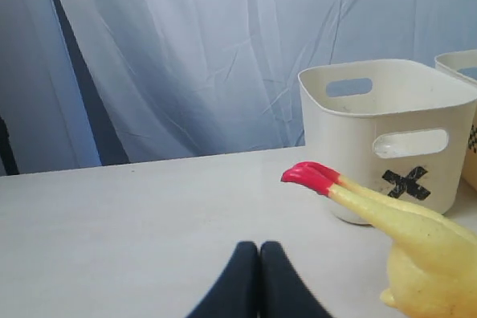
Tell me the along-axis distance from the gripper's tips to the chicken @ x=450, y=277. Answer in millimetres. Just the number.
125

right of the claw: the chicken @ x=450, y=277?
Yes

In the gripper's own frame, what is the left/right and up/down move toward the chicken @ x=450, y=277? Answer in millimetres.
130 to the right and 95 down

